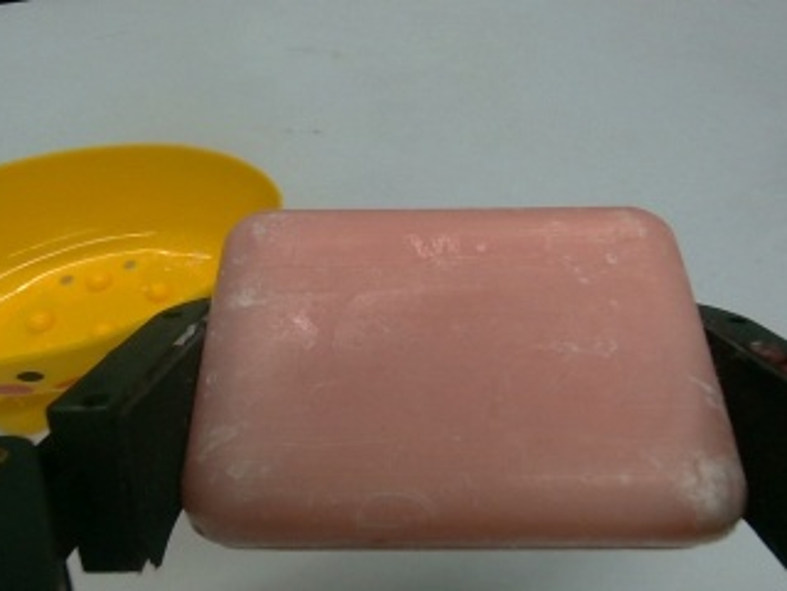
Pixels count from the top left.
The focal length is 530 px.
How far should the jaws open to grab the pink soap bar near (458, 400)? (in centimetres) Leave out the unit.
4.8
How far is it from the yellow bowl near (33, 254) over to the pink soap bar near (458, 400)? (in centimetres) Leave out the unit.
16.4
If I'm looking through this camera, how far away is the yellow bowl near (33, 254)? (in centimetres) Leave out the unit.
17.3
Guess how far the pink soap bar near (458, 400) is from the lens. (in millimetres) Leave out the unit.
70
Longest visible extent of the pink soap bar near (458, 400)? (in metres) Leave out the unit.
0.071
